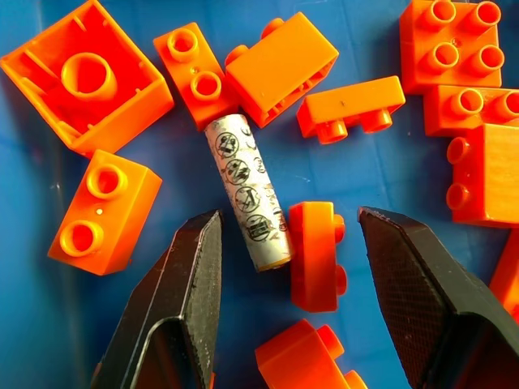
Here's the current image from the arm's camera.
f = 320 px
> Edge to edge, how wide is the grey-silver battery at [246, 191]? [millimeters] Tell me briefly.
The span of the grey-silver battery at [246, 191] from edge to edge is 13 millimeters.
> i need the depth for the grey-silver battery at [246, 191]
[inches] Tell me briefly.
The estimated depth of the grey-silver battery at [246, 191] from the camera is 3.7 inches.
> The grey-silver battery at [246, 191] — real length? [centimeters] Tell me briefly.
The physical length of the grey-silver battery at [246, 191] comes to roughly 4.7 centimeters.
